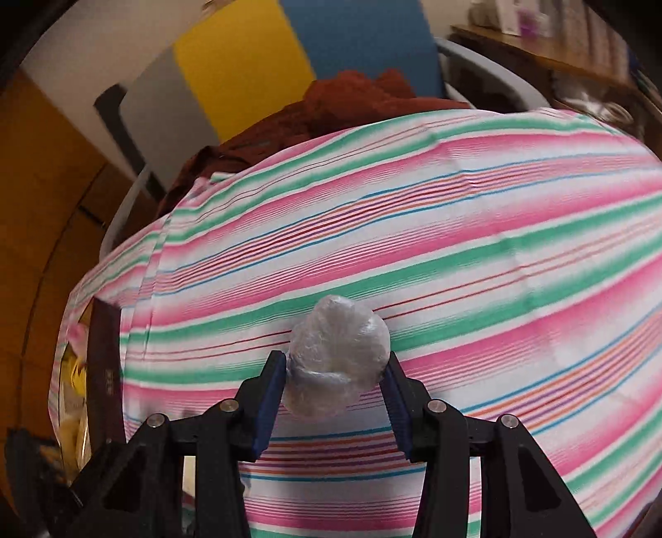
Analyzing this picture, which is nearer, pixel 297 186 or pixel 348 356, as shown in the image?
pixel 348 356

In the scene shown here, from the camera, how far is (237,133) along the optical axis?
68.9cm

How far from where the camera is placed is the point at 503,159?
0.18 metres

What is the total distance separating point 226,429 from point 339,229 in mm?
176

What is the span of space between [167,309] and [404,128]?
0.33 m

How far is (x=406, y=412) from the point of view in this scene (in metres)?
0.07

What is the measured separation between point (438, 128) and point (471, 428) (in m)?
0.27

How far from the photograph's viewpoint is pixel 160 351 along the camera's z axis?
0.22m

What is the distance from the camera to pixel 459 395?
0.418 ft

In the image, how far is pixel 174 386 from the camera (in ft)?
0.65

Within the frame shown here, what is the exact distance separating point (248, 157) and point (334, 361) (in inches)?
21.72

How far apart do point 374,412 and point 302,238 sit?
151mm

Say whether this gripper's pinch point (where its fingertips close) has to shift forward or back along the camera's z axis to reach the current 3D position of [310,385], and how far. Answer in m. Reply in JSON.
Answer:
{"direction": "back", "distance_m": 0.020}

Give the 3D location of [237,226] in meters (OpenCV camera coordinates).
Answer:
(-0.101, -0.070, 0.257)

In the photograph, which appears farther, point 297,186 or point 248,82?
point 248,82

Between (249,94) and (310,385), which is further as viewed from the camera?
(249,94)

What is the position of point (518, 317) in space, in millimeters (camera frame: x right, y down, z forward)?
(121, 17, 131)

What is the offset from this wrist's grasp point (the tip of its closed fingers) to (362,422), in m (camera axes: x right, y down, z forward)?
(0.019, 0.044, 0.011)

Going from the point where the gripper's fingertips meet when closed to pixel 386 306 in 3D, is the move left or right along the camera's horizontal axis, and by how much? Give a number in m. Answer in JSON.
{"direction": "right", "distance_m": 0.037}

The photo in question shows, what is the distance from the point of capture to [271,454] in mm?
148

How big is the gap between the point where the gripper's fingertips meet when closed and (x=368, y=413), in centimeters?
4.6

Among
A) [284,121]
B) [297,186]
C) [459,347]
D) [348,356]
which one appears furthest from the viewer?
[284,121]

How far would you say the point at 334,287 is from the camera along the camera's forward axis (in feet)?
0.61

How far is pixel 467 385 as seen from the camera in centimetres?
12.8

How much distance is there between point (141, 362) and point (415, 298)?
0.29m

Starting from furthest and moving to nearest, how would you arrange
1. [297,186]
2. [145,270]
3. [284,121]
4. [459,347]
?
[284,121] → [145,270] → [297,186] → [459,347]

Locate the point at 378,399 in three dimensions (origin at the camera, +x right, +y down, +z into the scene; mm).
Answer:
(29, 67, 144)
